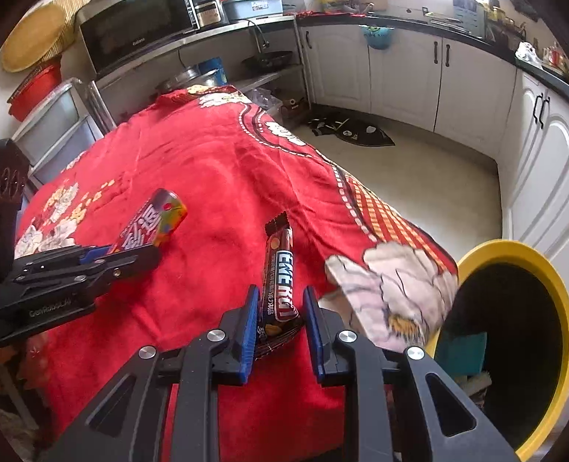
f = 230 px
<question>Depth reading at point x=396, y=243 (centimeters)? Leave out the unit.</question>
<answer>14.1</answer>
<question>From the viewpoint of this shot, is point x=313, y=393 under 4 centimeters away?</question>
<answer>No</answer>
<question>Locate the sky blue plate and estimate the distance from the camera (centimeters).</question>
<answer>No sky blue plate in view</answer>
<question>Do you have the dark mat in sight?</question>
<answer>Yes</answer>
